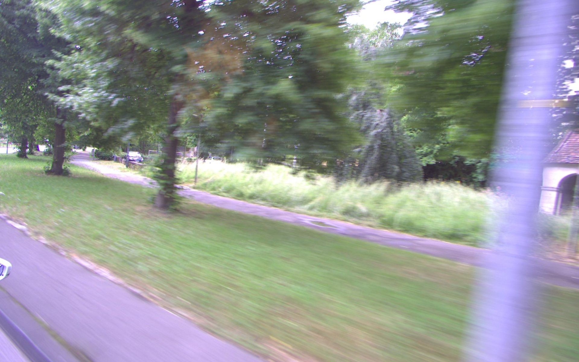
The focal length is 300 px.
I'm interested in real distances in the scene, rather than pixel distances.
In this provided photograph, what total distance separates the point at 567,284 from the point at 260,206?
9759 mm

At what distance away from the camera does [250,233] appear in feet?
20.9

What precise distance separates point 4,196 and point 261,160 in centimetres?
687

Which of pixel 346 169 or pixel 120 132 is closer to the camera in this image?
pixel 120 132

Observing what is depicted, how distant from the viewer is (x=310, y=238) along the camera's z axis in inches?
251

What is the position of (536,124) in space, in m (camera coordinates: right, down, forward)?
(1.56, -0.39, 1.89)

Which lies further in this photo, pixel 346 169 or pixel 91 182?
pixel 346 169

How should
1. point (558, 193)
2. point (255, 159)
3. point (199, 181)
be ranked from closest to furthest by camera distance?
point (558, 193)
point (255, 159)
point (199, 181)

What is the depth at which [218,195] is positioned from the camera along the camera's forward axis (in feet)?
49.9

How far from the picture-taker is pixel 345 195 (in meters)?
13.3

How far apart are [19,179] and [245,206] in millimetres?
8595

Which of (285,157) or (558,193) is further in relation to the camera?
(285,157)

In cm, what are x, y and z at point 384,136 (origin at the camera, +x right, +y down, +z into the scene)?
(503, -272, 1597)

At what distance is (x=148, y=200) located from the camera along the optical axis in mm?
9611

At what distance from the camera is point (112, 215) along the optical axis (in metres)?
6.51

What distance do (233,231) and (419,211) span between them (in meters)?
7.96

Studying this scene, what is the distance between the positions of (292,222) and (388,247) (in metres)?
3.68

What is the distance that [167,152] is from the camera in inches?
297

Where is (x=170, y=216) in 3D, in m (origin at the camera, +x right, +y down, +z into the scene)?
(-2.94, 0.64, 7.27)

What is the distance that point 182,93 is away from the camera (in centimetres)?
573

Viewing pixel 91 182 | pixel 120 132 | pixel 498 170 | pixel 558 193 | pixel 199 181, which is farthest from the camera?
pixel 498 170

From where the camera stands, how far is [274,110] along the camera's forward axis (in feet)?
19.0

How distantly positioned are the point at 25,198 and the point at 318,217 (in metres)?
8.68
